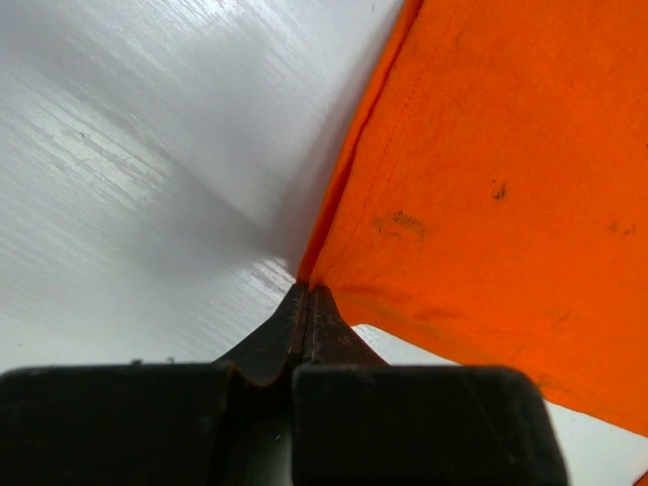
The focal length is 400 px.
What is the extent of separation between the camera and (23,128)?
0.408 feet

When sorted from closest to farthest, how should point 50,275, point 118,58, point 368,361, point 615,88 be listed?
1. point 368,361
2. point 118,58
3. point 50,275
4. point 615,88

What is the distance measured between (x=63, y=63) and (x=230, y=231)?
74mm

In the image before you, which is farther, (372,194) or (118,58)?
(372,194)

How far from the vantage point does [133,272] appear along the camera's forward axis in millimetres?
151

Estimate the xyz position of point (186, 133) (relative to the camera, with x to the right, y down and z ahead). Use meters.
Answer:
(-0.048, -0.040, 0.136)

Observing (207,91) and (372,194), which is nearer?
(207,91)

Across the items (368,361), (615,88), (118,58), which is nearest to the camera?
(368,361)

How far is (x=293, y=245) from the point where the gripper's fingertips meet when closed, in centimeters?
2.4

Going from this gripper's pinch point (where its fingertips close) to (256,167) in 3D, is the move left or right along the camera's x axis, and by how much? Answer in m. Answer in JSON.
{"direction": "left", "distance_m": 0.020}

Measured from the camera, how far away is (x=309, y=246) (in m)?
0.164

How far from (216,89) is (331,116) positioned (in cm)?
4.1

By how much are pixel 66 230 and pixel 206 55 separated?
7.8 cm

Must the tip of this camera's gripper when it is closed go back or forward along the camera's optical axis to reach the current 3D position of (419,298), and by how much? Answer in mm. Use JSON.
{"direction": "forward", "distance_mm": 33}

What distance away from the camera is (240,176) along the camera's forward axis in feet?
0.481

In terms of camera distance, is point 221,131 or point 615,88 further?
point 615,88

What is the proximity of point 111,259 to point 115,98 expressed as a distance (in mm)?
58

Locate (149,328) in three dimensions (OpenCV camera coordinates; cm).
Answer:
(-7.3, 3.3, 16.2)

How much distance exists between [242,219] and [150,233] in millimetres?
34

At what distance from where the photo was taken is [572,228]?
0.626 ft

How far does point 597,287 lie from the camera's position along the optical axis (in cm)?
21.1

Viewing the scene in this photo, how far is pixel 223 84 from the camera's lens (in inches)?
5.23

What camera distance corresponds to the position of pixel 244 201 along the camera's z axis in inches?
5.94

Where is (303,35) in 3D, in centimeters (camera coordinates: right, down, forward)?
(-0.8, -7.2, 13.3)

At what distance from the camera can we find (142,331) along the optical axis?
162 millimetres

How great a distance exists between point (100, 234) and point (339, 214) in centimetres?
8.9

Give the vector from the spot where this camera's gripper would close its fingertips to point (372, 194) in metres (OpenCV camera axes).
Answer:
(0.024, -0.038, 0.010)
